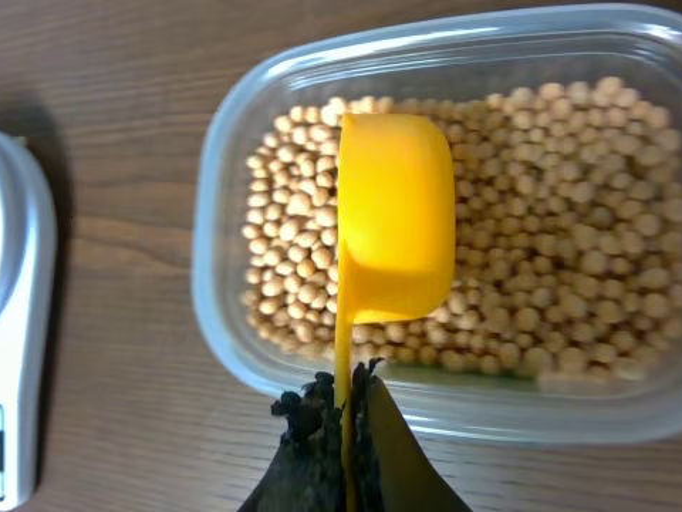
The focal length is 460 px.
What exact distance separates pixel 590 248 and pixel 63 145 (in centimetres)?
29.7

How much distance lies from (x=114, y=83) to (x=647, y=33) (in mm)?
272

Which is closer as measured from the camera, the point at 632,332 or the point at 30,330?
the point at 632,332

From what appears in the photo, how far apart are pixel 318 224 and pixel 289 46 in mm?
125

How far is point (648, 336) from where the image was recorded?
133 millimetres

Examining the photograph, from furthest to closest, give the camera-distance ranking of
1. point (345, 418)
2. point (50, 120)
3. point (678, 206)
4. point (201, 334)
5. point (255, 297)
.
point (50, 120) > point (201, 334) > point (255, 297) > point (678, 206) > point (345, 418)

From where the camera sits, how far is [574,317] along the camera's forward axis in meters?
0.139

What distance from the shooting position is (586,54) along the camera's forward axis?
134 millimetres

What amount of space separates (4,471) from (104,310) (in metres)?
0.103

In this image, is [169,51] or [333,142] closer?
[333,142]

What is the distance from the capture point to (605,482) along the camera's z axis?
176 mm

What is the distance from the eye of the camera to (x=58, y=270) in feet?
0.904

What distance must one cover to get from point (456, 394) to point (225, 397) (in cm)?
13.6

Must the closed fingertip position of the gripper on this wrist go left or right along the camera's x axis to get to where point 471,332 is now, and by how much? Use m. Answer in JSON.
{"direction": "right", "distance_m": 0.045}

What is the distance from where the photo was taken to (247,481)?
0.223 m

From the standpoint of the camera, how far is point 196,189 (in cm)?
24.8

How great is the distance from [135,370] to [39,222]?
10.1cm

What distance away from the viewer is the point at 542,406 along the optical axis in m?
0.126

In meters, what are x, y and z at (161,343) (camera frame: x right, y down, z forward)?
(-0.097, 0.047, 0.247)

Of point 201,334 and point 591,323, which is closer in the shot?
point 591,323

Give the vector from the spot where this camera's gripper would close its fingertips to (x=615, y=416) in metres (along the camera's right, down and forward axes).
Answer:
(0.072, 0.006, 0.022)

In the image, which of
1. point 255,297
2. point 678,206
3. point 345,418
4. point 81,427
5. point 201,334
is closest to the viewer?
point 345,418

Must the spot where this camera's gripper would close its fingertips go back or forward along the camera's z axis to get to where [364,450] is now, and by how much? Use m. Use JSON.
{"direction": "back", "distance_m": 0.026}

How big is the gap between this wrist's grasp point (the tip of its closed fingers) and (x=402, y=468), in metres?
0.035

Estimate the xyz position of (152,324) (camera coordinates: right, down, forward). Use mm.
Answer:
(-103, 38, 250)

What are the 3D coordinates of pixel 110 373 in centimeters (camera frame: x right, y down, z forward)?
(-13.0, 6.6, 25.6)

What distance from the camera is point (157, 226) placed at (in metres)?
0.255
